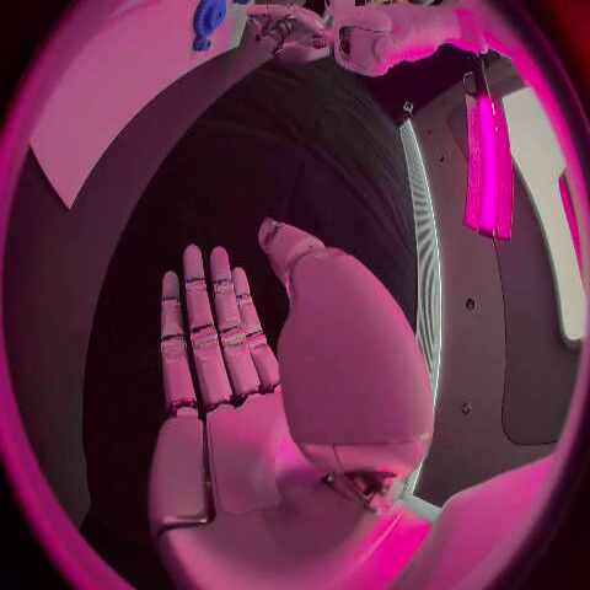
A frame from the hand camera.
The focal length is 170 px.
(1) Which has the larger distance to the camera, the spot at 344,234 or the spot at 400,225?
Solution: spot at 400,225
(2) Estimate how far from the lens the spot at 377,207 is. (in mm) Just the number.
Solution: 1070
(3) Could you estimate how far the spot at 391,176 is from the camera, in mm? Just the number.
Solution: 1273
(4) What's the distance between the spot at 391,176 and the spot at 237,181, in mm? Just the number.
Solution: 1461
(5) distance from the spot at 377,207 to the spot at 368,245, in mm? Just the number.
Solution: 340
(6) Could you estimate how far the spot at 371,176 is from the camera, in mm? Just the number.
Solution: 1096
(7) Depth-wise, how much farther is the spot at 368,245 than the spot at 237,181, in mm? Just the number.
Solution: 329
